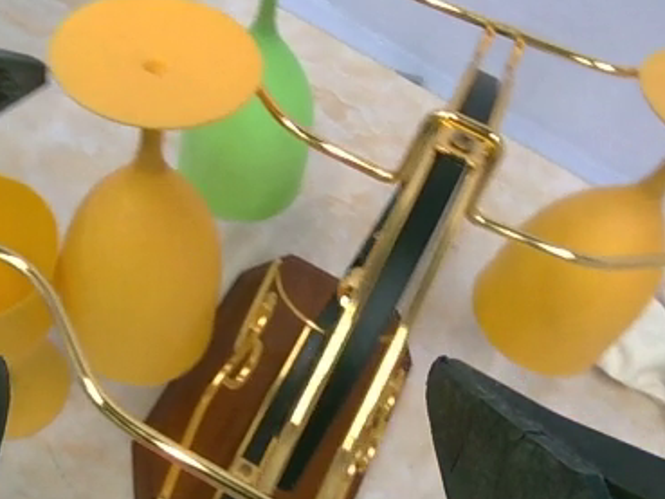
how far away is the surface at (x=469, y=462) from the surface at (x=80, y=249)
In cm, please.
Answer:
21.9cm.
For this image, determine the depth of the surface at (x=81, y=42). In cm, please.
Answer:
23.9cm.
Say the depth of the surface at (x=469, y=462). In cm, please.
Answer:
12.7cm.
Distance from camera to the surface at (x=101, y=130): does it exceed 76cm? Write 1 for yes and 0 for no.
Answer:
0
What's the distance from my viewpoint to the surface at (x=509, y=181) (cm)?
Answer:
64.2cm.
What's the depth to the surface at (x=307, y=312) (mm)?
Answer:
498mm.
